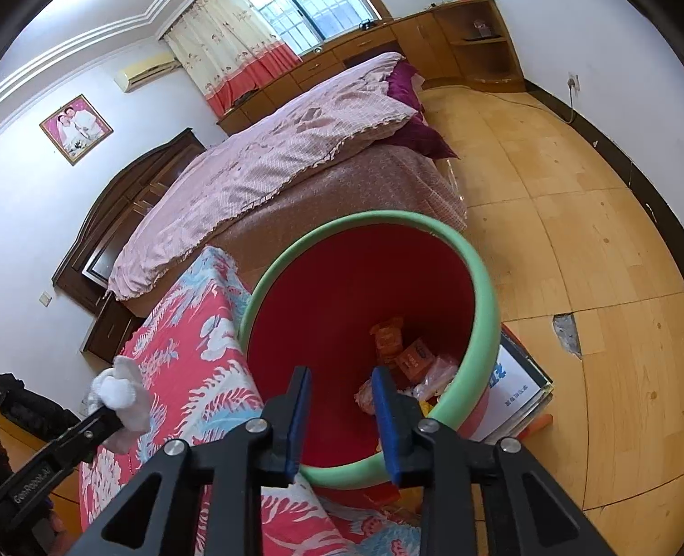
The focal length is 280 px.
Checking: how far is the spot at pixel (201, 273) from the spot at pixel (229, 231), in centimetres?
approx 45.7cm

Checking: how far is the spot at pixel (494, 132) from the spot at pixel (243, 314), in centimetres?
approx 156.1cm

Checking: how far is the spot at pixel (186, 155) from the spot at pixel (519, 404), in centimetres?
approx 313.3cm

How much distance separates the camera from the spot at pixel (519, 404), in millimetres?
Looks like 285mm.

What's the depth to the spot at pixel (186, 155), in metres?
Around 2.363m.

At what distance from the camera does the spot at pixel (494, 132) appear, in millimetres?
1204mm from the camera.

